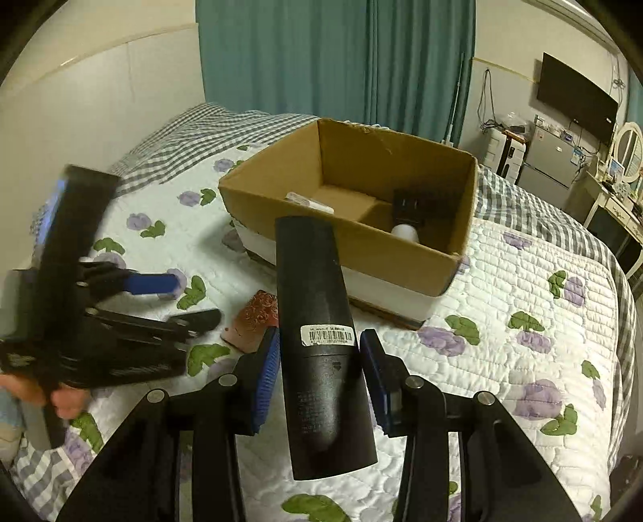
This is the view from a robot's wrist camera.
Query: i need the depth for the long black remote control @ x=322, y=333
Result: Looks like 10.9 cm.
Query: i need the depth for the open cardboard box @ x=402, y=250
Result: Looks like 15.3 cm.
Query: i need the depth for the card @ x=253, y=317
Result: Looks like 24.3 cm.
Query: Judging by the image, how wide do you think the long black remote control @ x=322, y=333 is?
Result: Something like 3.6 cm.
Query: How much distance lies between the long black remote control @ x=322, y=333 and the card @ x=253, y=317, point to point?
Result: Just about 15.2 cm.
